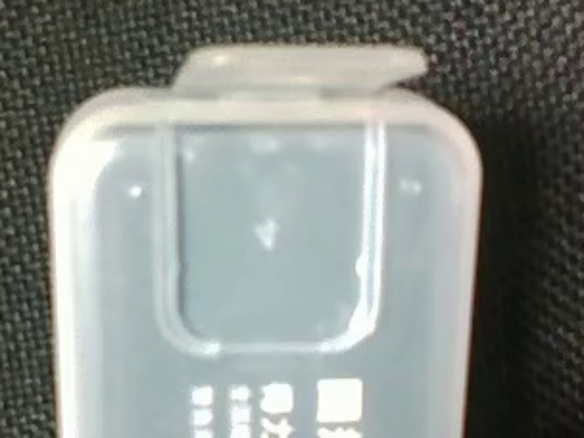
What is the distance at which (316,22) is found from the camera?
14.2 cm

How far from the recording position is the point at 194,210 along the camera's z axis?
0.09 meters

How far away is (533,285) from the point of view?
5.73 inches

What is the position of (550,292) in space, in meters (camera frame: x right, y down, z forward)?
(0.032, 0.009, 0.146)

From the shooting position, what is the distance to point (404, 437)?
96 mm

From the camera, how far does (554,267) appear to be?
0.14 m

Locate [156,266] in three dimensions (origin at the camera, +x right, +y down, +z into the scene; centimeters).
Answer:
(-1.1, 0.4, 9.0)

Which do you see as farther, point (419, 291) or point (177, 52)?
point (177, 52)

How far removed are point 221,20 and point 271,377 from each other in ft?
0.20

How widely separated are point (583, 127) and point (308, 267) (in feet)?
0.21

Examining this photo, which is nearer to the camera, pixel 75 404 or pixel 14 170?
pixel 75 404

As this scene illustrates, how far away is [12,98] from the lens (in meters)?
0.14

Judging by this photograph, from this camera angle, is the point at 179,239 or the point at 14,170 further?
the point at 14,170

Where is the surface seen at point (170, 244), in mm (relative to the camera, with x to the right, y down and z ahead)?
(-9, 2, 90)

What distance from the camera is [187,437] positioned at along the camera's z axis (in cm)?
9.3

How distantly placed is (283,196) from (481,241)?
5.9cm

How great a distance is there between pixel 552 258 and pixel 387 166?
0.06 metres

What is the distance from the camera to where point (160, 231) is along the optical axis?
9.0 centimetres

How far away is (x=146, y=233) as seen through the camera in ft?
0.29
